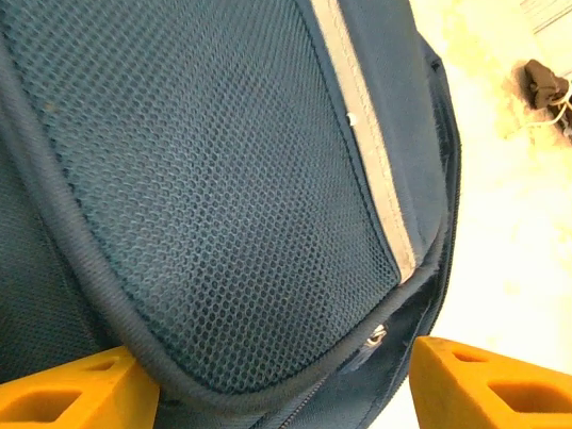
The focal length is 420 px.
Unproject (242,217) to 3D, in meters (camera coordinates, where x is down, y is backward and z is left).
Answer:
(0.001, -0.089, 0.009)

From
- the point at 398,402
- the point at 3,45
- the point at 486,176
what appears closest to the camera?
the point at 3,45

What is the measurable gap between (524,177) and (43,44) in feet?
1.40

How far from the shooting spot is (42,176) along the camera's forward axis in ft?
0.22

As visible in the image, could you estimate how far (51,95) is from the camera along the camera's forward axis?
70 millimetres

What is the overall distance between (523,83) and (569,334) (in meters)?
0.27

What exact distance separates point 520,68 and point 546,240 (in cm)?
21.1

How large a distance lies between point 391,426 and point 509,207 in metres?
0.23

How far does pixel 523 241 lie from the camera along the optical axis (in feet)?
1.19

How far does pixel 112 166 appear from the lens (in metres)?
0.07

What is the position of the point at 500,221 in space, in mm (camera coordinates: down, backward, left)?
(6, -350, -180)

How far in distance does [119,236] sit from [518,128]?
44.9cm

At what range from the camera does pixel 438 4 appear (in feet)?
1.34

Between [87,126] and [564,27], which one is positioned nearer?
[87,126]

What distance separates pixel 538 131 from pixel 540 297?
19.7cm

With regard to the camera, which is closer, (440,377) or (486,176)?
(440,377)

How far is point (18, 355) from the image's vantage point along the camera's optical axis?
0.10 m

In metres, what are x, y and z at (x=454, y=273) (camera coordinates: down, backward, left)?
(0.042, -0.298, -0.120)

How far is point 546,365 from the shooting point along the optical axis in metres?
0.33

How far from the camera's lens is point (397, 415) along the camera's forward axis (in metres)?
0.23

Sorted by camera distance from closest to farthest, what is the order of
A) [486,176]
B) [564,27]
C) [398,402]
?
[398,402]
[486,176]
[564,27]

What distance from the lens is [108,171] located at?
73 mm

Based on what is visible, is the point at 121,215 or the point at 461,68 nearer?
the point at 121,215
